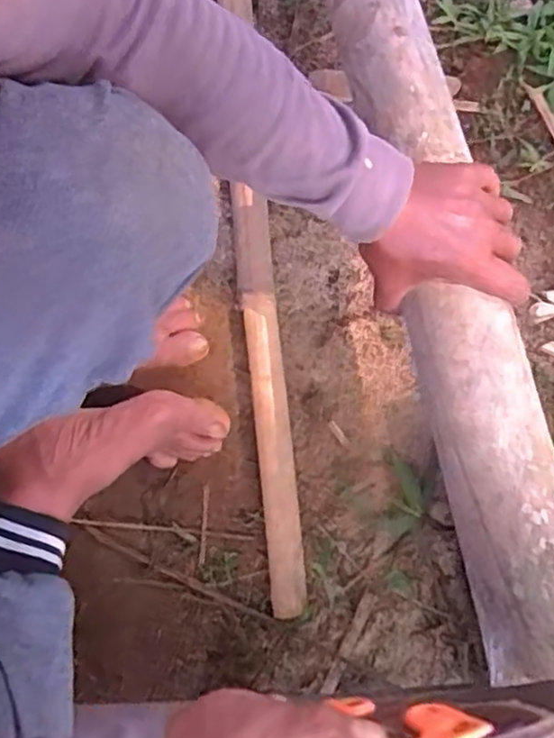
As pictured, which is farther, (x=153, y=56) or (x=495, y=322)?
(x=495, y=322)

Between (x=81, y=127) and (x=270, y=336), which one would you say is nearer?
(x=81, y=127)

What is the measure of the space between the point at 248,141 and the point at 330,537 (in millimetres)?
399

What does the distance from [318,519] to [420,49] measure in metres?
0.435

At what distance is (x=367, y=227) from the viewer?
0.456 meters

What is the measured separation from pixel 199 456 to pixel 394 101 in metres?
0.374

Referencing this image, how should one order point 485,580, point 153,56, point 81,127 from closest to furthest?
point 81,127, point 153,56, point 485,580

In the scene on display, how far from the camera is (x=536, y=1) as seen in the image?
2.294 feet

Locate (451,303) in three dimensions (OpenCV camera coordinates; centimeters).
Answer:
(13.0, -5.1, 50.3)

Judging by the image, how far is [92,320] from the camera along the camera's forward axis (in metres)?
0.312

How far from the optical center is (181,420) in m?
0.603

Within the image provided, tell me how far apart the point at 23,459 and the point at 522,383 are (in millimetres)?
395

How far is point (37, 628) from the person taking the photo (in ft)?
1.686

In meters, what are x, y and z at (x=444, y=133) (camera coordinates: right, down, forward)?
(0.136, -0.191, 0.524)

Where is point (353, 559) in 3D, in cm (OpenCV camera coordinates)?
(7.0, 16.9, 65.5)

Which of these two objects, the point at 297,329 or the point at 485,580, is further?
the point at 297,329

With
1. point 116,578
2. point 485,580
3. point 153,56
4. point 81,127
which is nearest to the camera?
point 81,127

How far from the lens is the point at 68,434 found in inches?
22.72

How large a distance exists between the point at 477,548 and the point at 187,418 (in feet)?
0.846

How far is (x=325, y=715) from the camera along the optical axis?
0.346 meters

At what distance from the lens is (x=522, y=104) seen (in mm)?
696

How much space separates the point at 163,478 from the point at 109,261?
1.361 ft

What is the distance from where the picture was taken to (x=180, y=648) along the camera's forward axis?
64.7 cm
